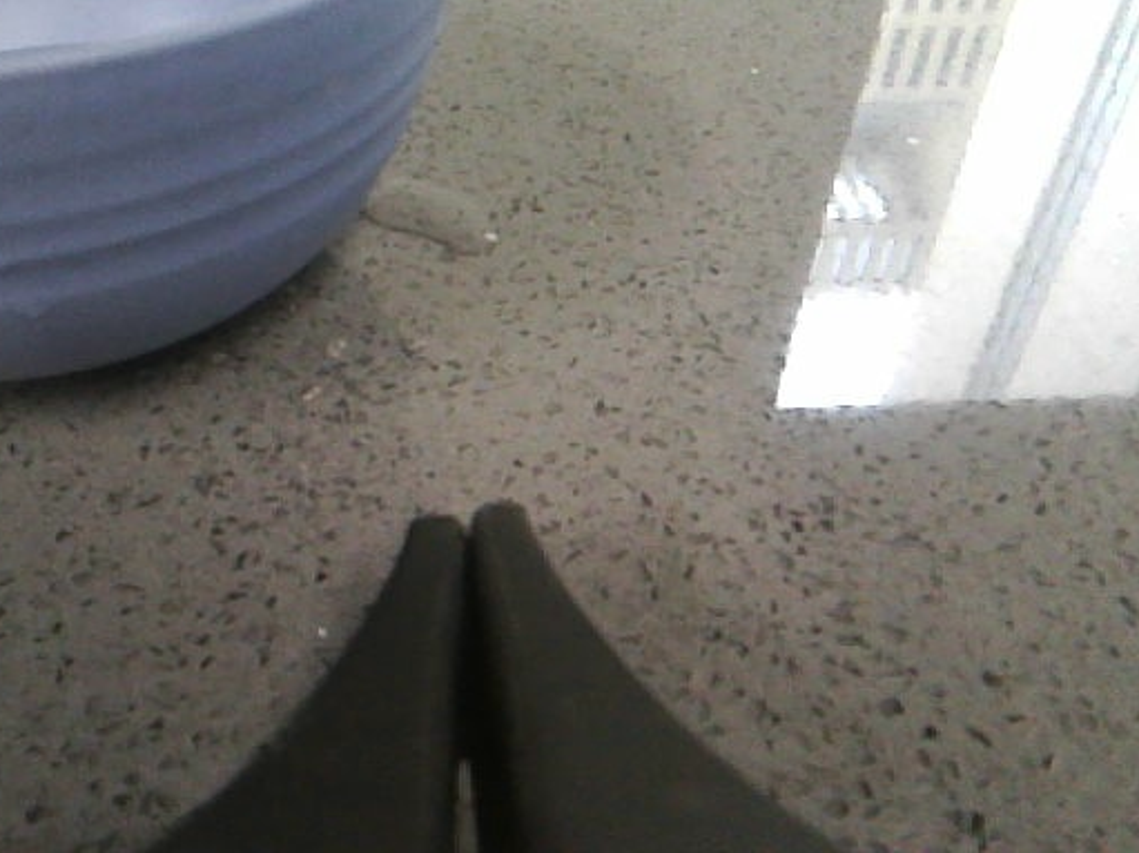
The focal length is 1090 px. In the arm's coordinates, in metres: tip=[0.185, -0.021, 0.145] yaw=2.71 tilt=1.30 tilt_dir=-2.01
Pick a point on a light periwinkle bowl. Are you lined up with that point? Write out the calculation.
Light periwinkle bowl: at (32, 139)
Spot straight below the gripper: (481, 755)
Gap right in the image: about -0.048 m
Gap up in the image: about 0.032 m
Image right, in the arm's axes = (cos(yaw), sin(yaw)) = (cos(2.71), sin(2.71)) = (-0.908, 0.418)
Image up, in the arm's axes = (-sin(yaw), cos(yaw)) = (-0.418, -0.908)
Move = gap right * image right + gap up * image up = -0.048 * (-0.908, 0.418) + 0.032 * (-0.418, -0.908) = (0.030, -0.049) m
Goal = tip + move = (0.185, -0.021) + (0.030, -0.049) = (0.215, -0.070) m
Length of the move = sqrt(0.030^2 + (-0.049)^2) = 0.057 m
Lined up (within 0.02 m)? 0.057 >= 0.02, so no
